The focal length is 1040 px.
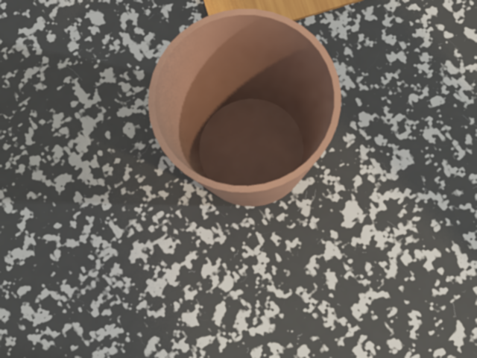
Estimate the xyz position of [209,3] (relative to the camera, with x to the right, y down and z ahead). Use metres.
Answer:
(-0.016, -0.097, 0.577)

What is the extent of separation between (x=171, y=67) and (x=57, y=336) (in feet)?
0.511

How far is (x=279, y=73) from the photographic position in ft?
1.729

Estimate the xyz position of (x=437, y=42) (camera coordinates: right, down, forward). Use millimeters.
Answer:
(108, -74, 568)

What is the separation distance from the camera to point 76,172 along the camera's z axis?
560mm

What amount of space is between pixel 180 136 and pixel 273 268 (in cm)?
8.6

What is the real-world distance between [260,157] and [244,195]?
0.242 feet

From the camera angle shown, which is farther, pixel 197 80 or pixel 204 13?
pixel 204 13

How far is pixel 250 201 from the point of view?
51.3 centimetres

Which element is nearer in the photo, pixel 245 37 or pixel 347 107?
pixel 245 37

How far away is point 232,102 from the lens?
561 mm

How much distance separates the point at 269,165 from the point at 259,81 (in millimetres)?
45

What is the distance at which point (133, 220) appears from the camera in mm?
552

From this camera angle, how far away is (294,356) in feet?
1.740

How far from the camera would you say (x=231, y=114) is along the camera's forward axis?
55.9cm

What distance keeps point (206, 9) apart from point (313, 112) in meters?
0.100

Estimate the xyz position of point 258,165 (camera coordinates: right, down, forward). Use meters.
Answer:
(0.010, -0.007, 0.552)

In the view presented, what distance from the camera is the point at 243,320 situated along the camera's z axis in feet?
1.759

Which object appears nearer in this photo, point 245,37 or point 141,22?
point 245,37

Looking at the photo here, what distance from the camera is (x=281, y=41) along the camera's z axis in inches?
19.59

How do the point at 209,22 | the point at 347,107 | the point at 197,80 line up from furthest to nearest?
the point at 347,107 > the point at 197,80 > the point at 209,22

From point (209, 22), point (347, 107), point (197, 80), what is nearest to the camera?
point (209, 22)

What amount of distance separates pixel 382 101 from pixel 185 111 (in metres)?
0.111
